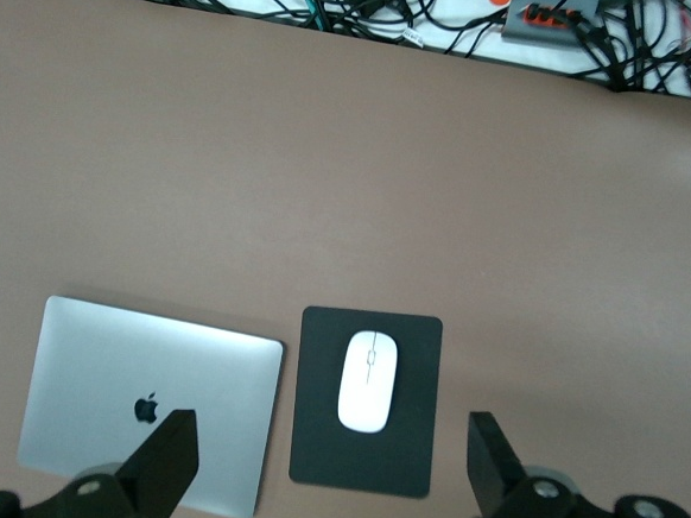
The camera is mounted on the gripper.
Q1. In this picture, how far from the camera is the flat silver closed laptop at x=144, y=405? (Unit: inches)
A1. 22.0

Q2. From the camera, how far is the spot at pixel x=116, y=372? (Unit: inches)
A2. 22.3

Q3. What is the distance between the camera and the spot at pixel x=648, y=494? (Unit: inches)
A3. 19.5

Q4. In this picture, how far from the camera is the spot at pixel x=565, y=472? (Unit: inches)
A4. 20.0

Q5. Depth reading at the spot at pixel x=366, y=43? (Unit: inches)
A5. 22.1

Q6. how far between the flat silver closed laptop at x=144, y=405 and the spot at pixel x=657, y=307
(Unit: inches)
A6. 24.0

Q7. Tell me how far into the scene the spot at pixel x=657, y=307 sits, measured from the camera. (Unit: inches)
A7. 19.9

